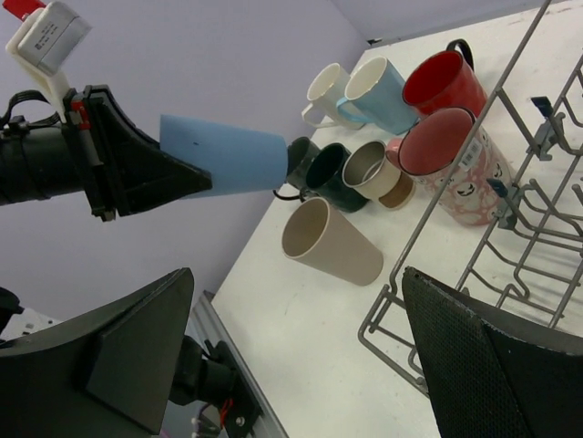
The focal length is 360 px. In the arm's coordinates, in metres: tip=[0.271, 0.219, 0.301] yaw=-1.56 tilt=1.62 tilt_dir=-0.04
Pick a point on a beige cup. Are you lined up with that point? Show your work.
Beige cup: pixel (304, 237)
Spot straight below the gripper: (547, 415)
Offset right in the image ≈ -0.165 m
Offset up in the image ≈ 0.233 m
Image right, in the arm's axes = (cos(yaw), sin(yaw)) = (cos(-1.56), sin(-1.56)) = (0.011, -1.000)
Image up, in the arm's axes = (-sin(yaw), cos(yaw)) = (1.000, 0.011)
Move = offset right × image right + offset up × image up = -0.165 × (0.011, -1.000) + 0.233 × (1.000, 0.011) = (0.231, 0.168) m
Target = tip + move = (0.271, 0.219) + (0.231, 0.168) = (0.502, 0.387) m
Length of the move = √(0.231² + 0.168²) = 0.286 m
Lined up (within 0.02 m)? 0.286 ≥ 0.02, so no
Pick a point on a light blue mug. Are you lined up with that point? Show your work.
Light blue mug: pixel (373, 90)
Spot straight below the gripper: (547, 415)
Offset right in the image ≈ -0.009 m
Offset up in the image ≈ 0.417 m
Image right, in the arm's axes = (cos(yaw), sin(yaw)) = (cos(-1.56), sin(-1.56)) = (0.011, -1.000)
Image up, in the arm's axes = (-sin(yaw), cos(yaw)) = (1.000, 0.011)
Move = offset right × image right + offset up × image up = -0.009 × (0.011, -1.000) + 0.417 × (1.000, 0.011) = (0.417, 0.014) m
Target = tip + move = (0.271, 0.219) + (0.417, 0.014) = (0.688, 0.233) m
Length of the move = √(0.417² + 0.014²) = 0.417 m
Lined up (within 0.02 m)? 0.417 ≥ 0.02, so no
